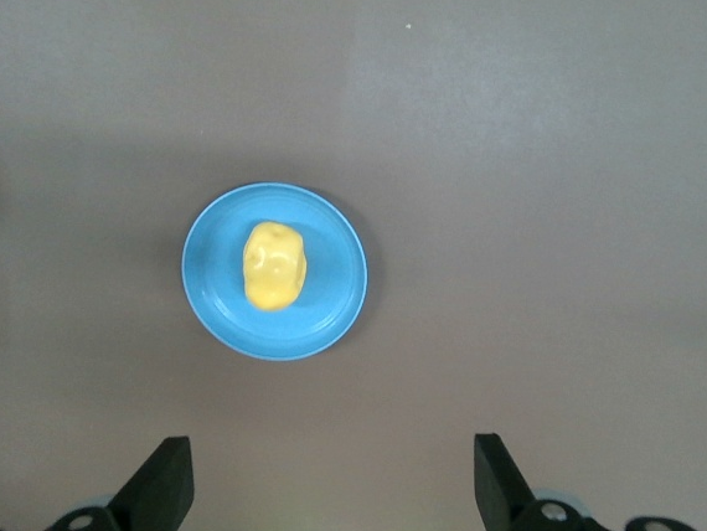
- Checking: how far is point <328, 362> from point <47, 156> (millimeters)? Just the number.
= 378
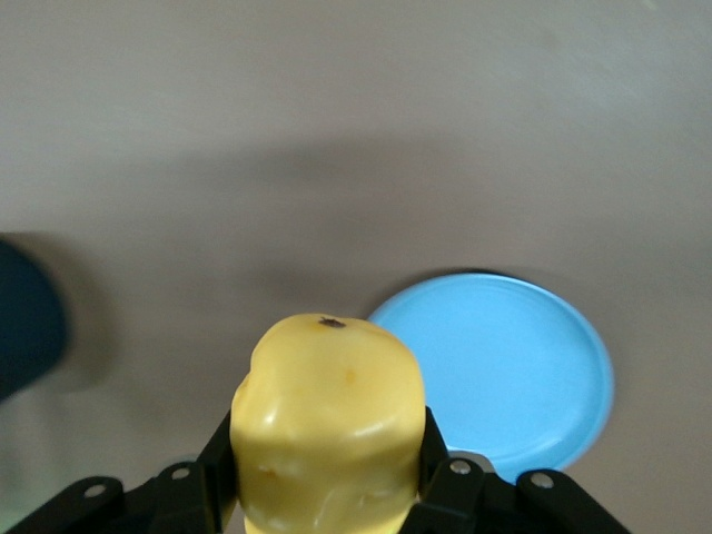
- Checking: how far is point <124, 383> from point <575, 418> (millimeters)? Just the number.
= 430
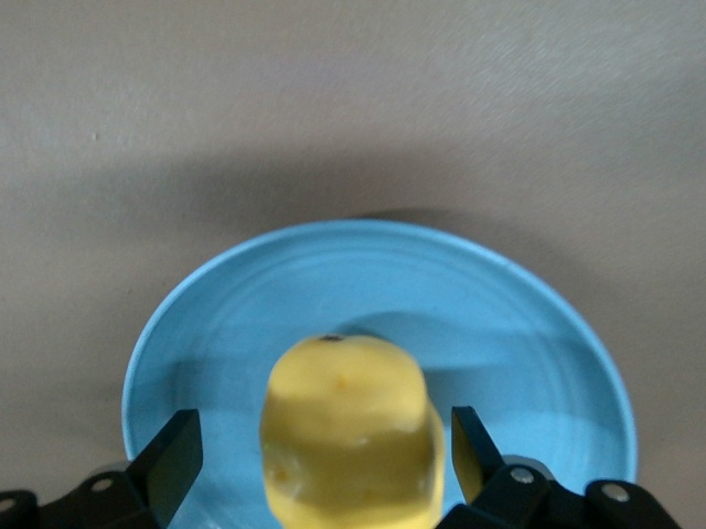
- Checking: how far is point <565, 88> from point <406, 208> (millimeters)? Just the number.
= 66
